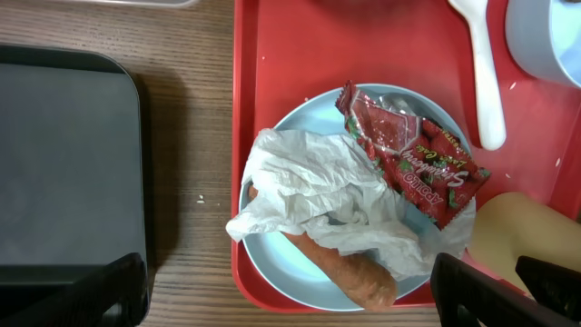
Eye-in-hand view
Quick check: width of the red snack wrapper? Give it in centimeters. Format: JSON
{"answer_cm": 5.0}
